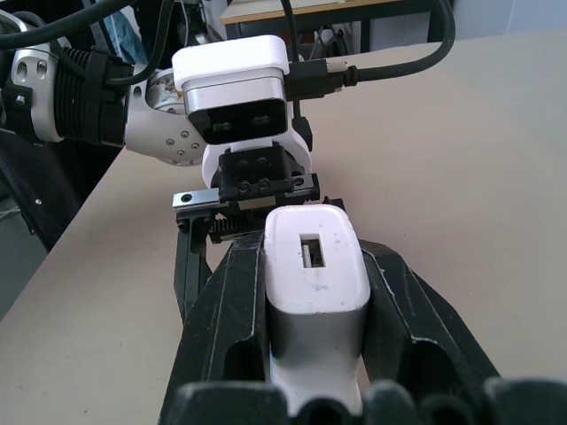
[request] Does the white charger @ 311,292 appear closer to the camera than point 283,99 in this picture? Return a boolean.
[reply] True
[request] Can you see whether point 438,313 or point 203,70 is farther from the camera? Answer in a sentence.
[reply] As for point 438,313 and point 203,70, the farther away is point 203,70.
[request] Which object, point 315,198 or point 260,107, has more distance to the camera? Answer in a sentence.
[reply] Looking at point 315,198 and point 260,107, the one further back is point 315,198.
[request] From the camera, how far is point 546,362? Give it in m. Tell me briefly.
[reply] The z-distance from the camera to point 546,362 is 0.162 m.
